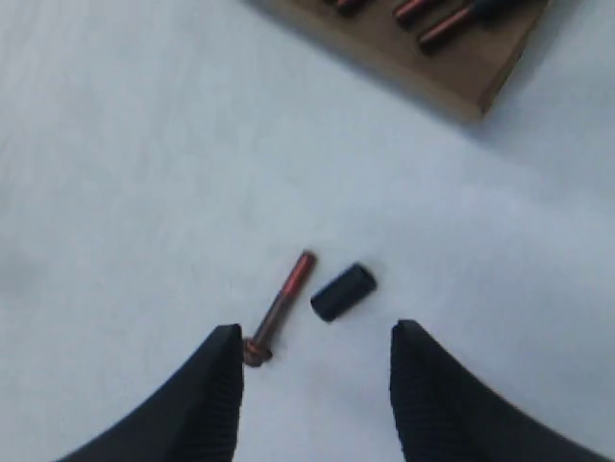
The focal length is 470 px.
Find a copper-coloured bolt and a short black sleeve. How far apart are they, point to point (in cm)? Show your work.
Copper-coloured bolt: pixel (281, 306), depth: about 26.9 cm
Short black sleeve: pixel (343, 292), depth: about 25.3 cm
Gap in the image plane: about 3.6 cm
Depth gap = 26.9 - 25.3 = 1.6 cm
Total distance = sqrt(gap in the image plane^2 + depth gap^2) = sqrt(3.6^2 + 1.6^2) = 3.9 cm
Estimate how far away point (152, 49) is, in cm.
27.2
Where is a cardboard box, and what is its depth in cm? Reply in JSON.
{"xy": [452, 72], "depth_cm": 23.8}
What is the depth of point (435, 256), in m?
0.255
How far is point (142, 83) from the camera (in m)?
0.277
